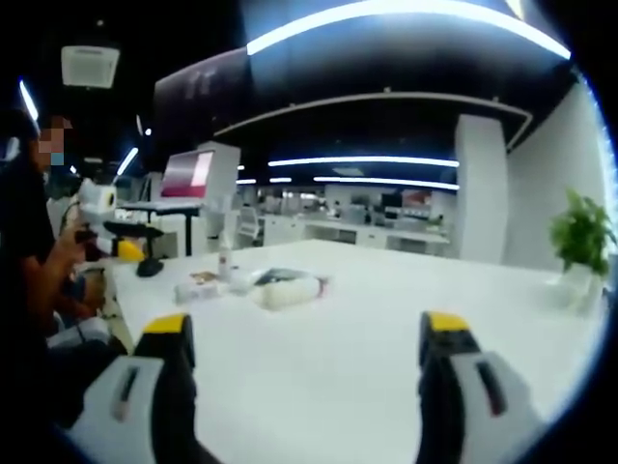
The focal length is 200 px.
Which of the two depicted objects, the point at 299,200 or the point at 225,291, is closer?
the point at 225,291

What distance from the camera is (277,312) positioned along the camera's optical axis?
1.131ft

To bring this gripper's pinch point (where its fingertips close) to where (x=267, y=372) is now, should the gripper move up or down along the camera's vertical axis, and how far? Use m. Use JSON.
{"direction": "down", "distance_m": 0.114}

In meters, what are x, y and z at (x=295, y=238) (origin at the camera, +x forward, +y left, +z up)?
(3.016, 0.158, -0.149)

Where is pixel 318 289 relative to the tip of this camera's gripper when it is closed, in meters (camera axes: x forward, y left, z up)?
(0.293, -0.014, -0.076)

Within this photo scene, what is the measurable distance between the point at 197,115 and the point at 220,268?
2.231 ft

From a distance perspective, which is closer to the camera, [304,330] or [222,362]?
[222,362]

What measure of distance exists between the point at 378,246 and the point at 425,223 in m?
2.962

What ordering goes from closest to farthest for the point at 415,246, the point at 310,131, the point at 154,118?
1. the point at 154,118
2. the point at 415,246
3. the point at 310,131

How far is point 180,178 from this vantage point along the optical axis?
78.3cm

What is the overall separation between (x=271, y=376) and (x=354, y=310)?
23.0 cm

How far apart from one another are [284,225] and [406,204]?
11.630ft

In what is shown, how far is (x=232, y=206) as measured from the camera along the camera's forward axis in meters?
4.189

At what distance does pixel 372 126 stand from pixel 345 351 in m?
3.911

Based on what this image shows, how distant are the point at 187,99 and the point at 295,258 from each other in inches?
34.40

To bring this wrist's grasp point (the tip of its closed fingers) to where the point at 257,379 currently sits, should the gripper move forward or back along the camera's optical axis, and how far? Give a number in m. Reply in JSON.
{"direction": "forward", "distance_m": 0.048}

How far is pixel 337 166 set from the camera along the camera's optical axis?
514.9cm

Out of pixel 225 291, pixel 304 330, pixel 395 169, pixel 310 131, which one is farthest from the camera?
pixel 395 169

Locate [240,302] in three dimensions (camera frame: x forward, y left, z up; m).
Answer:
(0.368, 0.130, -0.147)

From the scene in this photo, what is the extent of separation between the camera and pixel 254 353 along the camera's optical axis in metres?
0.223

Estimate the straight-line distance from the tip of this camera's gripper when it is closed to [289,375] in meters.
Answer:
0.135

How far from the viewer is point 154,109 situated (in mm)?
704

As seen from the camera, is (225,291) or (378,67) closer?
(225,291)

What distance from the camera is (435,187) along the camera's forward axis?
4431 millimetres

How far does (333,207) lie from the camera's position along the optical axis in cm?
537.0

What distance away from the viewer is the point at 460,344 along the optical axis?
6.0cm

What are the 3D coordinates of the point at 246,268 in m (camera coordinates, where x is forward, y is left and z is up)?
(0.591, 0.183, -0.122)
